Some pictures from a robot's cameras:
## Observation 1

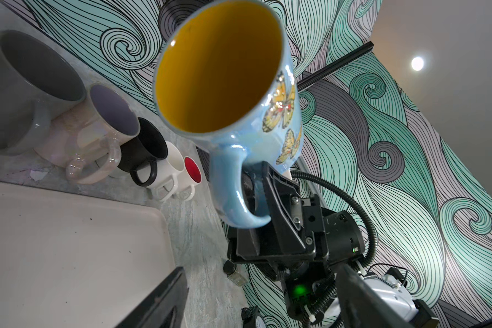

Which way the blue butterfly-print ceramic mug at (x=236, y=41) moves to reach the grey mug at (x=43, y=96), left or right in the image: left.
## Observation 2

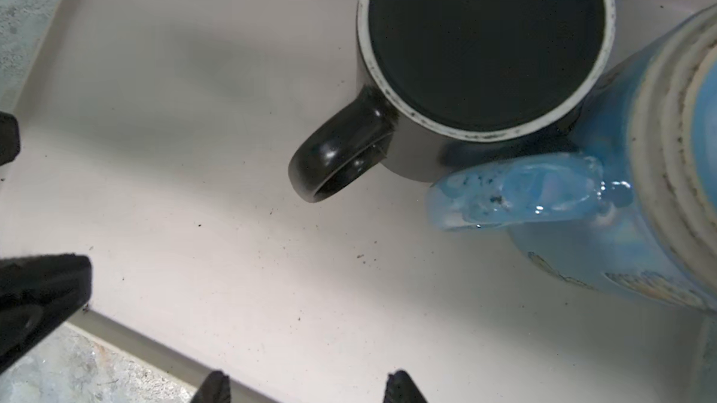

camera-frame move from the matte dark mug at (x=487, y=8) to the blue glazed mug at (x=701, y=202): 36 mm to the right, 58 mm down and 37 mm back
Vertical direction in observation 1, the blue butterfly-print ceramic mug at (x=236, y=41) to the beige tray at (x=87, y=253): down.
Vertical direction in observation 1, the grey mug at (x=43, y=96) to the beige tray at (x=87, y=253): down.
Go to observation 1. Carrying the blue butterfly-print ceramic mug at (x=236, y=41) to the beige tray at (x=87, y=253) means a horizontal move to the left in the frame.
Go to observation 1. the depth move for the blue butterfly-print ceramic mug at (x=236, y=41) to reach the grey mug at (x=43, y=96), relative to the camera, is farther
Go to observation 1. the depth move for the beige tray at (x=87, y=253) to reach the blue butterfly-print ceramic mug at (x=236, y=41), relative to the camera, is closer
